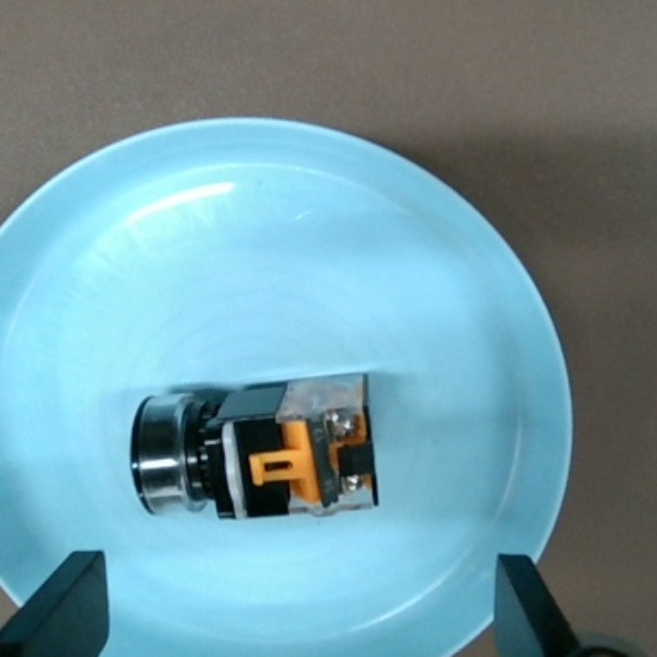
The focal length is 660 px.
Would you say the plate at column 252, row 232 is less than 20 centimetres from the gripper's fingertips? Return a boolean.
True

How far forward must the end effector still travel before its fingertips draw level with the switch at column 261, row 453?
1.4 centimetres more.

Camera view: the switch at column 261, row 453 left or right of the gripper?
Left.

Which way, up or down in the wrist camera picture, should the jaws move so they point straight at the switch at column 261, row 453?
Looks like up.

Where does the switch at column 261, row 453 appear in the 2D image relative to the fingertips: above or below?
The switch at column 261, row 453 appears above the fingertips in the 2D image.

